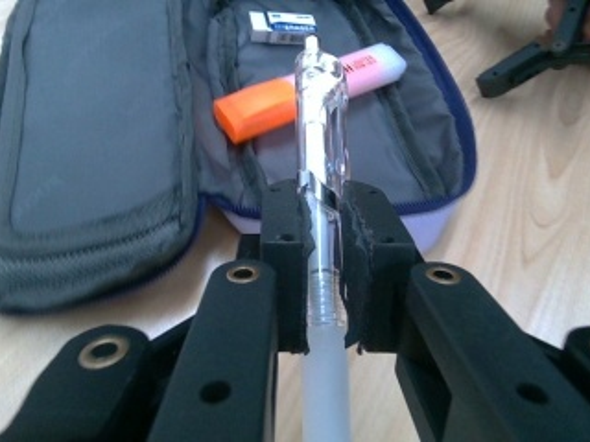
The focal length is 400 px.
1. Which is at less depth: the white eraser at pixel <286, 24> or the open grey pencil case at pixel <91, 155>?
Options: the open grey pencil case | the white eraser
the open grey pencil case
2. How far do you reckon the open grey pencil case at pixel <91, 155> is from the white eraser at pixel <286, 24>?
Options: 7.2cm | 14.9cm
14.9cm
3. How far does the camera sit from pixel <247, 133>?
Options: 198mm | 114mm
198mm
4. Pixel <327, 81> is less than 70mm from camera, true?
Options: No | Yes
No
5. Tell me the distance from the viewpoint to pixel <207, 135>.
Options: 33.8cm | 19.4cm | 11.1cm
19.4cm
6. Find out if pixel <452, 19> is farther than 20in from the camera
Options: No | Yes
No
